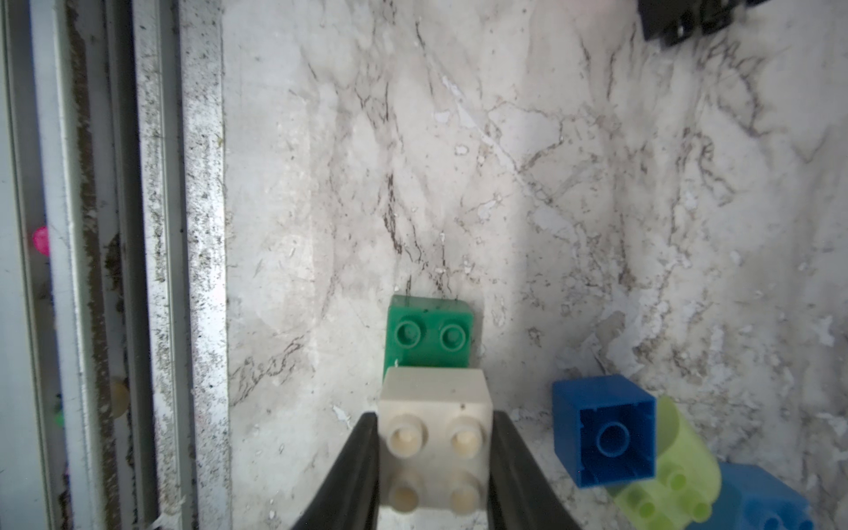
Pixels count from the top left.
[request] I need to center on the blue brick @ 603,429. Shift left or right?
[reply] Right
[request] How far the fingers are from the white square lego brick @ 435,452 in cm?
[reply] 1.5 centimeters
[request] Does the TCP fall short of the longer green brick @ 429,335 after 4 centimeters along its heading?
[reply] No
[request] How much approach distance remains between the fingertips and the blue brick @ 603,429 in cm?
[reply] 1.4 centimeters
[request] What move in the plane normal to the approach direction makes the tool tip face the longer green brick @ 429,335 head-on in cm?
[reply] Right by 0.0 centimeters, up by 1.7 centimeters
